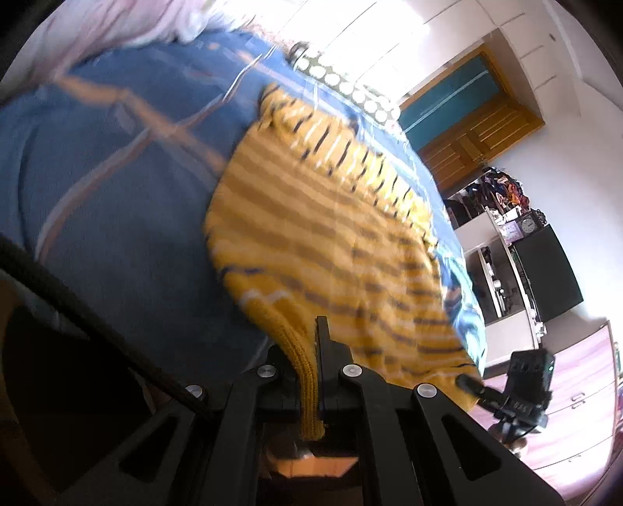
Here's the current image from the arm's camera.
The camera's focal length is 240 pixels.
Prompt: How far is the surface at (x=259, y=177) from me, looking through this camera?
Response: 225 millimeters

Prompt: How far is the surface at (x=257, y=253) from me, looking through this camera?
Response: 192 millimeters

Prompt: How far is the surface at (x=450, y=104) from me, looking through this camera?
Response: 2365 millimeters

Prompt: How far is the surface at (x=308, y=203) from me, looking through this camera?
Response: 252 millimeters

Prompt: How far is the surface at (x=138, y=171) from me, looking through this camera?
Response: 139 millimeters

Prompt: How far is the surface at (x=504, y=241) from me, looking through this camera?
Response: 1388 millimeters

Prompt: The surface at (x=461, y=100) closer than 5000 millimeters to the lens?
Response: yes

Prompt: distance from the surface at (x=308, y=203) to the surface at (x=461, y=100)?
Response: 3638 millimeters

